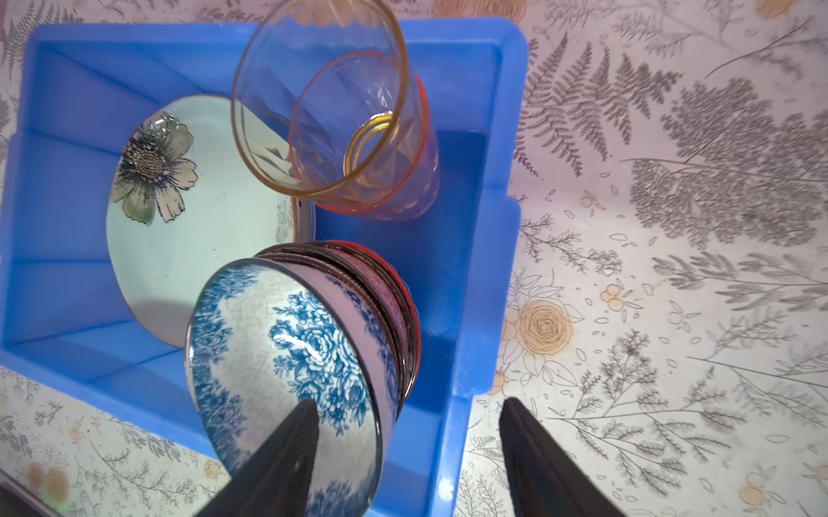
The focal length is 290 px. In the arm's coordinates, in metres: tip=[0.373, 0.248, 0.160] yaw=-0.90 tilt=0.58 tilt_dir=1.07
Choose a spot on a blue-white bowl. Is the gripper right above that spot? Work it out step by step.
Blue-white bowl: at (287, 357)
Spot straight below the gripper: (450, 330)
Gap right in the image ≈ -0.089 m
Gap up in the image ≈ -0.004 m
Image right, in the arm's axes = (cos(yaw), sin(yaw)) = (cos(-0.90), sin(-0.90)) = (0.622, -0.783)
Image up, in the arm's axes = (-sin(yaw), cos(yaw)) = (0.783, 0.622)
Move = gap right × image right + gap up × image up = -0.089 × (0.622, -0.783) + (-0.004) × (0.783, 0.622) = (-0.058, 0.067) m
New position = tip + move = (0.373, 0.248) + (-0.058, 0.067) = (0.315, 0.315) m
Length of the move = √((-0.058)² + 0.067²) = 0.089 m
Lined up (within 0.02 m)? 0.089 ≥ 0.02, so no
